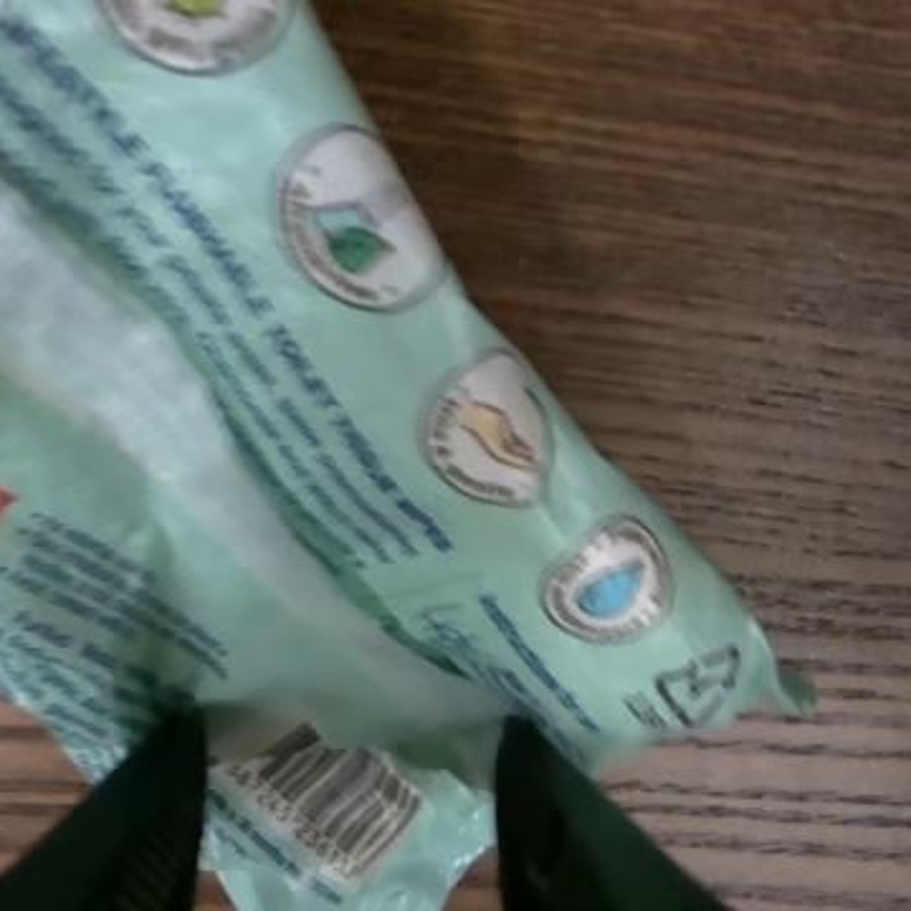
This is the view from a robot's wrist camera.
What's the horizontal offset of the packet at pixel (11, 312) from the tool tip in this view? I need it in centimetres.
Left 3.1 centimetres

